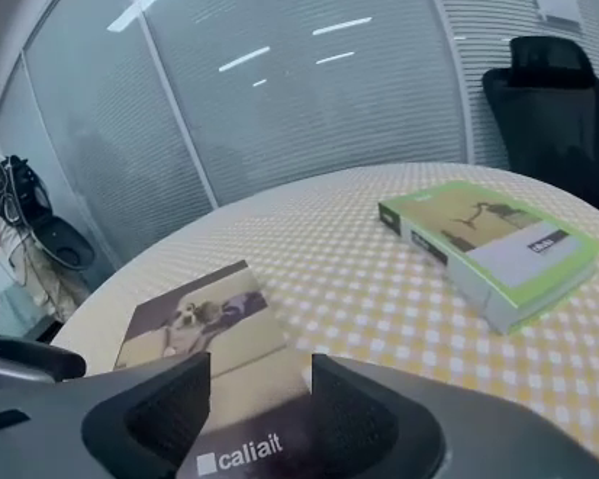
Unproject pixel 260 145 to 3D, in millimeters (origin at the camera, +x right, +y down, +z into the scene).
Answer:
(-146, -374, 827)

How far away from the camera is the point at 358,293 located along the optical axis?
0.723ft

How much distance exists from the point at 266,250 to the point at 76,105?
1458 millimetres

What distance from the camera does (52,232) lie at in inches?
33.00

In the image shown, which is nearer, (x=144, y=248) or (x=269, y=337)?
(x=269, y=337)

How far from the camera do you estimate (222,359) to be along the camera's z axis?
141 mm

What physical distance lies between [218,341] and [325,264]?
0.163 meters

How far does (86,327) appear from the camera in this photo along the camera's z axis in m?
0.250

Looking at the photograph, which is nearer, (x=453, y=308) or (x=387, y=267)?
(x=453, y=308)

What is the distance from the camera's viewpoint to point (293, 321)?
206mm

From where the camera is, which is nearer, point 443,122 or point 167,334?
point 167,334

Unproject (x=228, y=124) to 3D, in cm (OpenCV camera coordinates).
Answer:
(-27.0, -46.8, 79.2)

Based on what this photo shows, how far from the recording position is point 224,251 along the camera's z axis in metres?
0.390

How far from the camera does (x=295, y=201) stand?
1.830 feet

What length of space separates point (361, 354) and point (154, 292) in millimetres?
330

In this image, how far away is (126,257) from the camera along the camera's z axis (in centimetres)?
123.0

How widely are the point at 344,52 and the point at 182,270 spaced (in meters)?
0.850
